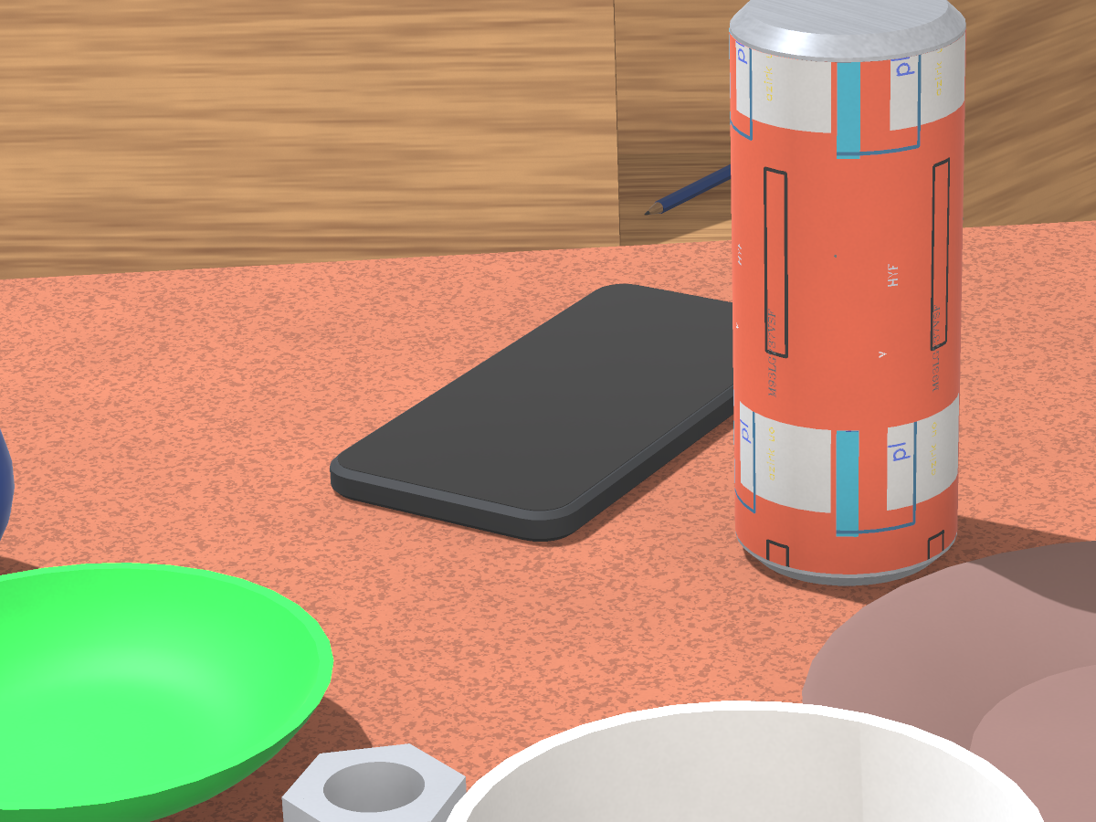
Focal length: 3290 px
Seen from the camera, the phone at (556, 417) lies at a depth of 0.85 m.
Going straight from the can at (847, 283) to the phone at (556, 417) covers 0.13 m.
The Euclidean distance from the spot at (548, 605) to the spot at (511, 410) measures 0.10 m.
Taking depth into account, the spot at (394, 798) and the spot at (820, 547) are 0.14 m apart.
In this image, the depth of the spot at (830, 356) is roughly 0.75 m.
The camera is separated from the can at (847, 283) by 0.74 m.
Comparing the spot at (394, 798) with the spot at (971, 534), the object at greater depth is the spot at (971, 534).
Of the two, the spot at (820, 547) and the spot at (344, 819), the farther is the spot at (820, 547).
